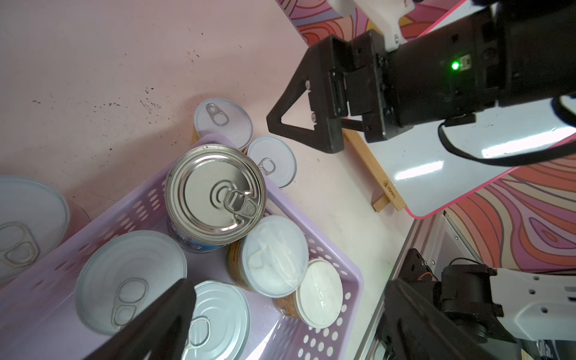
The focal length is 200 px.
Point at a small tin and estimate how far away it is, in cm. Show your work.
Pixel: (214, 193)
Edges: (210, 144), (221, 247)
Span in pixels = sqrt((221 - 210)**2 + (247 - 144)**2) = 104 px
True span ~ 8.6 cm
Depth = focal length * true span / span in pixels = 200 * 8.6 / 104 = 16.5 cm
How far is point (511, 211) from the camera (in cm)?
47.5
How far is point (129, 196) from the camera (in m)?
0.167
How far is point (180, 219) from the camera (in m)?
0.157
